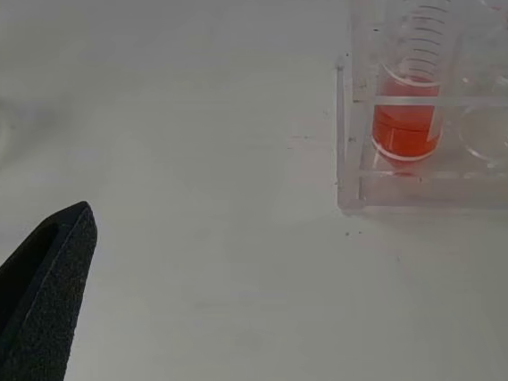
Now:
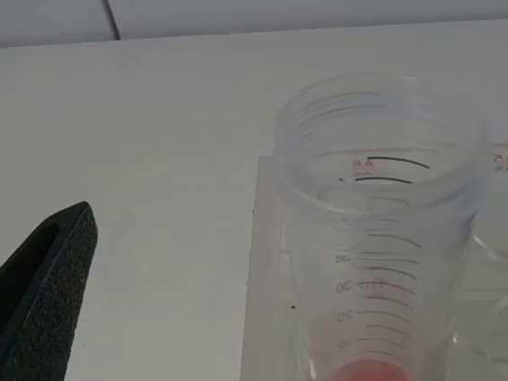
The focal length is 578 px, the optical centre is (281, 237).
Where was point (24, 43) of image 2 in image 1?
out of view
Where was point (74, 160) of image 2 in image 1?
out of view
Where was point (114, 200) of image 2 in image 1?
out of view
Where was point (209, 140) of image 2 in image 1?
out of view
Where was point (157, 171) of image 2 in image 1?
out of view
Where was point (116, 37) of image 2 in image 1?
out of view
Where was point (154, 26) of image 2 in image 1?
out of view
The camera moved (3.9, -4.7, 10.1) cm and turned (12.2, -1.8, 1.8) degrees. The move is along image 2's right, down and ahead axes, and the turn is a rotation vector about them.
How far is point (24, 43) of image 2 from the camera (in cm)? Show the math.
Match in image 1: out of view, so can't triangulate
Depth by eye ≈ 33.4 cm
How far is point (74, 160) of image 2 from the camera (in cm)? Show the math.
Match in image 1: out of view, so can't triangulate
Depth by eye ≈ 26.8 cm
